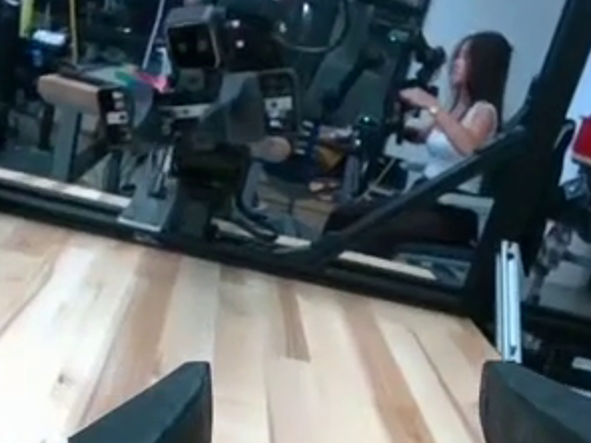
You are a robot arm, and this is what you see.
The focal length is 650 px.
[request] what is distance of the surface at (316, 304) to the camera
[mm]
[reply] 670 mm
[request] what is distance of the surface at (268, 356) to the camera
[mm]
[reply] 534 mm
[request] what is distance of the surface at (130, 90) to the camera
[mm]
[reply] 586 mm
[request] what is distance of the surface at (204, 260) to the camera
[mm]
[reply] 715 mm
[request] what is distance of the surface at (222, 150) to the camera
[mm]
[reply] 741 mm
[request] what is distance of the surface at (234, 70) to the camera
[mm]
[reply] 581 mm
